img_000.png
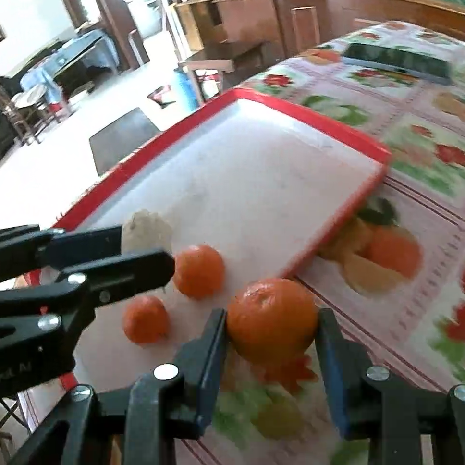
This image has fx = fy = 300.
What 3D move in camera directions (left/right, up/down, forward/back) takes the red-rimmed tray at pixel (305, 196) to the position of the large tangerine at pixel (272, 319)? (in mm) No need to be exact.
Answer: 27 mm to the left, 64 mm down, 129 mm back
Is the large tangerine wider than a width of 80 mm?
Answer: no
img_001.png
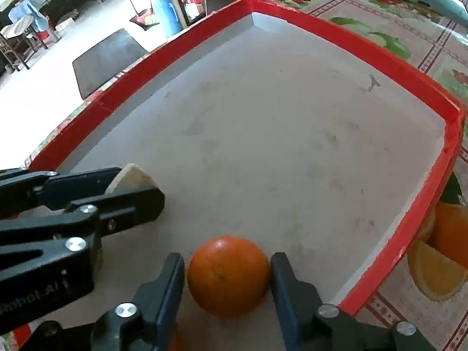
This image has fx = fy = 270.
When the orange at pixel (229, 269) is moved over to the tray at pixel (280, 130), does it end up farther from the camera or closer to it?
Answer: farther
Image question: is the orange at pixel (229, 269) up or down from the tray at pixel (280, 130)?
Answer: down
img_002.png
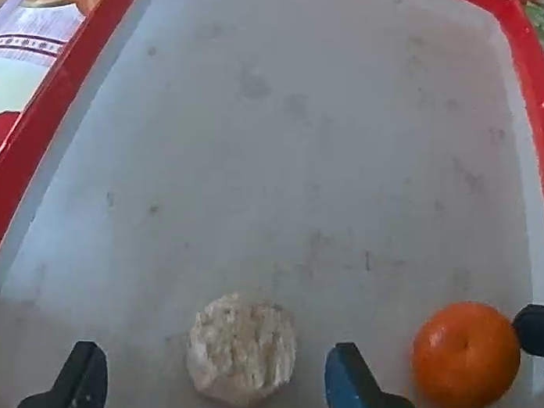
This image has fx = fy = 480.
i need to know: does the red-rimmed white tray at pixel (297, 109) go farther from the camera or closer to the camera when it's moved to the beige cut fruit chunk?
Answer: closer
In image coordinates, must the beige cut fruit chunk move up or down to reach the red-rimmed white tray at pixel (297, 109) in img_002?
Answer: up
